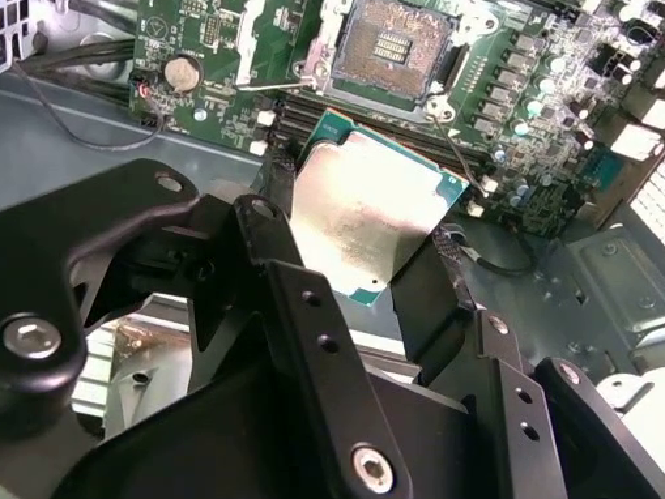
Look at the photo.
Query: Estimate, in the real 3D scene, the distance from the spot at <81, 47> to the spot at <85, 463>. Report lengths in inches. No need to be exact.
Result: 12 inches
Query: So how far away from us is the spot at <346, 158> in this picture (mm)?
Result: 136 millimetres
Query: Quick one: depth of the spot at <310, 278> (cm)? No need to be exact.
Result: 9 centimetres
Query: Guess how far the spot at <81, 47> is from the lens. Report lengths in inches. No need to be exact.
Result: 12 inches
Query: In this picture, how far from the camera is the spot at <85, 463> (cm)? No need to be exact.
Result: 6 centimetres
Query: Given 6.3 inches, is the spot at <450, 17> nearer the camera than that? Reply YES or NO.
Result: NO
